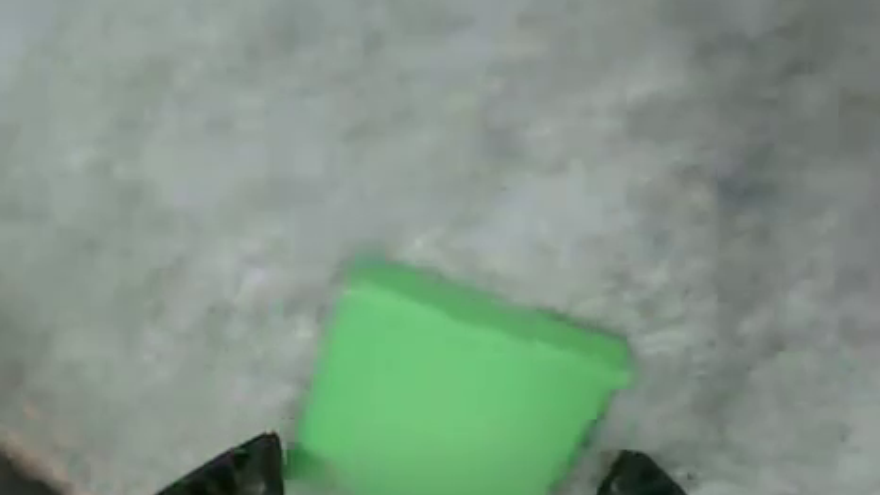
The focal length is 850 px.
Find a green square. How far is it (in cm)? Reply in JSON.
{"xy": [457, 399], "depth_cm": 11.9}
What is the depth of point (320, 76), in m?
0.102
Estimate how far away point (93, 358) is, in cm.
13.1
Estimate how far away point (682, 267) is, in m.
0.107
